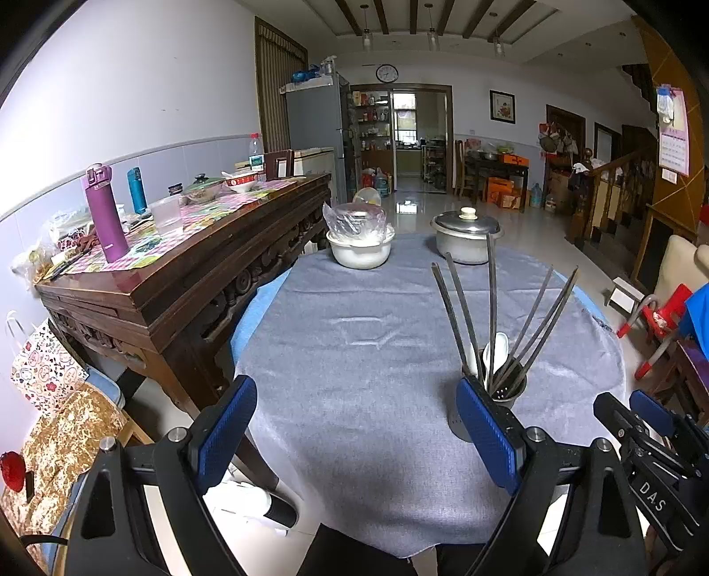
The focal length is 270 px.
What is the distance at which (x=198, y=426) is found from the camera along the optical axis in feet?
0.245

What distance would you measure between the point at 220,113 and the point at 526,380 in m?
2.356

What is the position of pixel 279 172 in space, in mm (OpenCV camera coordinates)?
(-439, -772, 1425)

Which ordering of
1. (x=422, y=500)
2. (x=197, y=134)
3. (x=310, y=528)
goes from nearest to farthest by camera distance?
1. (x=422, y=500)
2. (x=310, y=528)
3. (x=197, y=134)

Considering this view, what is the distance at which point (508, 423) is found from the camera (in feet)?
0.251

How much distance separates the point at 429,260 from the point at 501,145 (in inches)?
180.20

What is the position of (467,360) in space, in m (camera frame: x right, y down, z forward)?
(0.124, 0.061, 0.274)

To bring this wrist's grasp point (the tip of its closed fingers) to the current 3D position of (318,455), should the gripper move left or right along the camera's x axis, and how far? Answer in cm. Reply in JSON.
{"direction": "left", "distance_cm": 4.4}

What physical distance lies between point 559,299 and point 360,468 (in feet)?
0.981

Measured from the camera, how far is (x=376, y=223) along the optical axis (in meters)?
0.647

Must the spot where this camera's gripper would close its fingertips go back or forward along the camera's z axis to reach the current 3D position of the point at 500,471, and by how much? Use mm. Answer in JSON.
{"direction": "back", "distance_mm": 64}

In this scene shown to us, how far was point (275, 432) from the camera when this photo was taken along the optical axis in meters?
0.331

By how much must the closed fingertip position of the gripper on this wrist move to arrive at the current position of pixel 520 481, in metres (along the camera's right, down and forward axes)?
(0.050, 0.018, -0.074)

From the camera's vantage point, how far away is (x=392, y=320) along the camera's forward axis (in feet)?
1.716

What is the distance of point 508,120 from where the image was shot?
3.350 meters

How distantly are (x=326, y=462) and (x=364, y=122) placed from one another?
5.042 meters

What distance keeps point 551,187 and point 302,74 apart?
4.397 m

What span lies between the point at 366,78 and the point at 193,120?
3.616m

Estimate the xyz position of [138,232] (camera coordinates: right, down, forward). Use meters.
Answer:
(-0.599, -0.198, 0.563)

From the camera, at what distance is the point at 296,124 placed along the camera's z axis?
8.426 feet

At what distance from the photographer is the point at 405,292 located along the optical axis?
1.992ft

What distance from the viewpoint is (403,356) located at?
441mm

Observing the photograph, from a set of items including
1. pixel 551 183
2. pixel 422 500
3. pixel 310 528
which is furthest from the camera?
pixel 551 183

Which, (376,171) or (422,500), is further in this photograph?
(376,171)

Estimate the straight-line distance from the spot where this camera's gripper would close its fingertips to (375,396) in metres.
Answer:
0.267

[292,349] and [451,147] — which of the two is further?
[451,147]

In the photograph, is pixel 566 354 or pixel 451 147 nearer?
pixel 566 354
